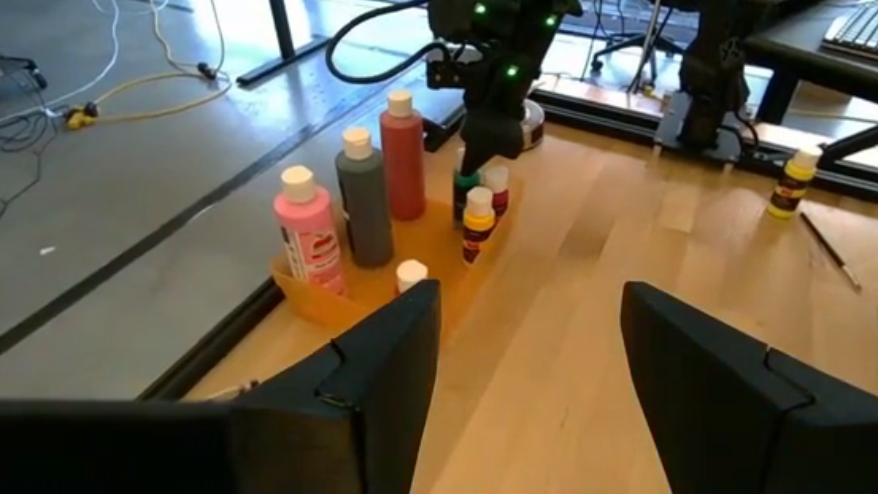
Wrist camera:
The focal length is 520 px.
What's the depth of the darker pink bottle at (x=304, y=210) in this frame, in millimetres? Roughly 455 mm from the viewpoint.
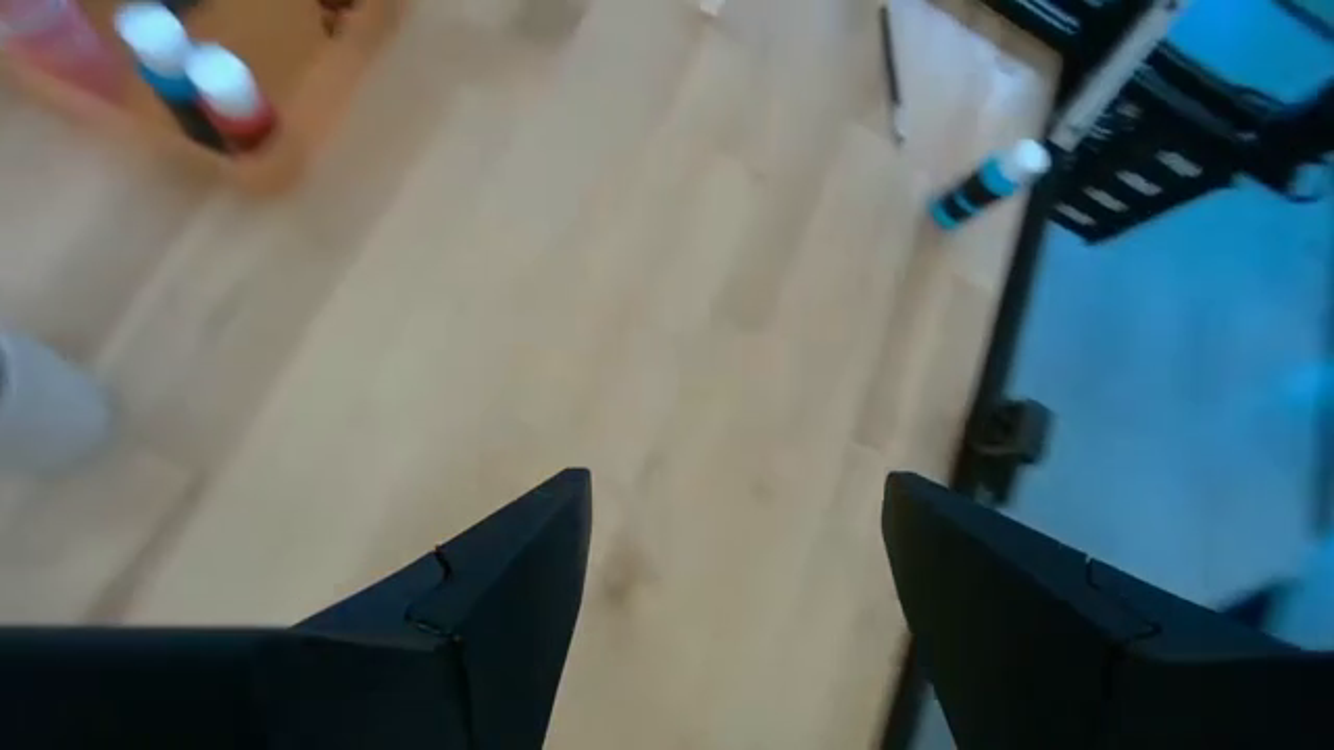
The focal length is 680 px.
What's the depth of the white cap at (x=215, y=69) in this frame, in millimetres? Roughly 350 mm from the viewpoint.
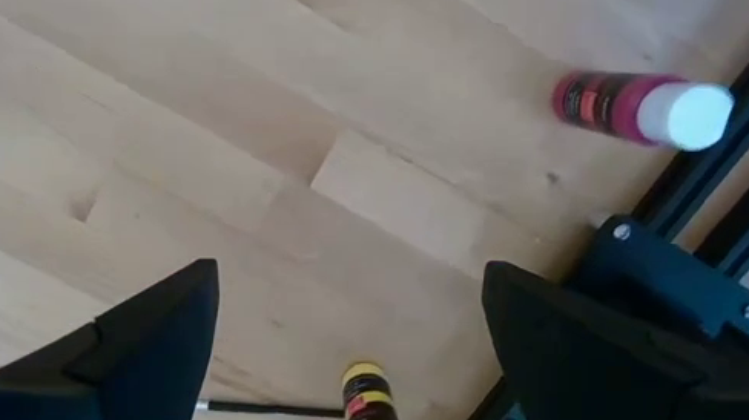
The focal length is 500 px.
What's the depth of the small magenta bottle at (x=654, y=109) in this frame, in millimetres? Roughly 215 mm from the viewpoint.
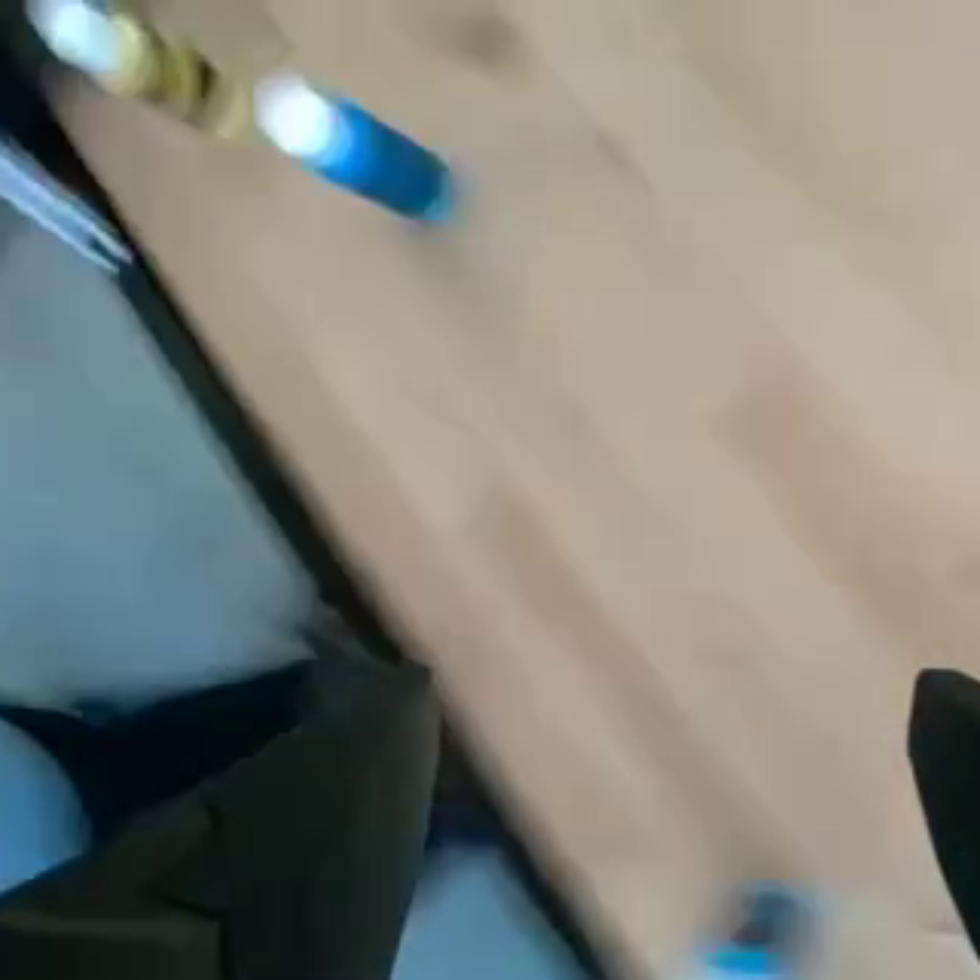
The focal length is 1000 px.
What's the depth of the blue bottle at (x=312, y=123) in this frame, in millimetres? Roughly 395 mm from the viewpoint.
